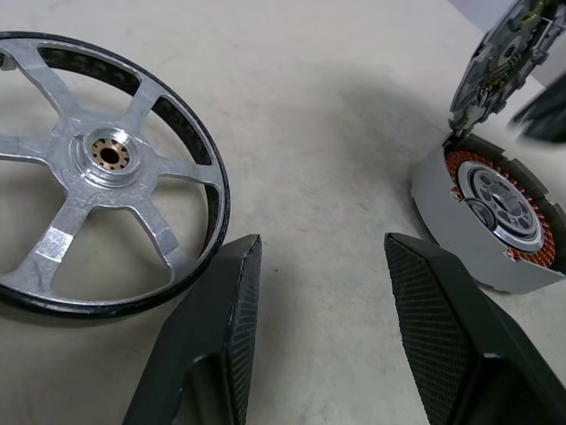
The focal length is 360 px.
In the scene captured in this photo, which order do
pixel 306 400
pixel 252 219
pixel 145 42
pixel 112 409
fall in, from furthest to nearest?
pixel 145 42
pixel 252 219
pixel 306 400
pixel 112 409

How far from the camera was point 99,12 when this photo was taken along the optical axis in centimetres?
17.7

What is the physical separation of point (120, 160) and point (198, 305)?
0.170 feet

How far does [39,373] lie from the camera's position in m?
0.086

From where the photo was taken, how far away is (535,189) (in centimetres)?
21.4

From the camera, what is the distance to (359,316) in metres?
0.135

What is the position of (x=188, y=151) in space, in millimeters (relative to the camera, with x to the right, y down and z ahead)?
(-39, -25, 147)

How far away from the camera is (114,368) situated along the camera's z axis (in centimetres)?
9.2

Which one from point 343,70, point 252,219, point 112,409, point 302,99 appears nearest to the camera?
point 112,409

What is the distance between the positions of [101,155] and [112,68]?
0.035 m

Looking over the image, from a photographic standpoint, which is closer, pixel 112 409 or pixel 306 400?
pixel 112 409

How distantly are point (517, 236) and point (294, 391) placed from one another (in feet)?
0.468

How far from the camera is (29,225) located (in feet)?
0.341

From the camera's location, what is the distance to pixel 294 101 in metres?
0.203

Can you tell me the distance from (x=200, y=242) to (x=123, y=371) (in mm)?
47

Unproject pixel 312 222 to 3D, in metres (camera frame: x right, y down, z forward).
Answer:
(0.013, 0.004, 0.154)

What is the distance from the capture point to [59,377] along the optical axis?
0.087m

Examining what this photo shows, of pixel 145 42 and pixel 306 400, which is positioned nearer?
pixel 306 400

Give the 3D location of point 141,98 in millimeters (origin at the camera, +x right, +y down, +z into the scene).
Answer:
(-45, -36, 113)

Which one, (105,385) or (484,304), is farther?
(105,385)

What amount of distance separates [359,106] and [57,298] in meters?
0.204

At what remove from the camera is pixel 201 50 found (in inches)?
7.66

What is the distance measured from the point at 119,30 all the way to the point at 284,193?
0.383ft
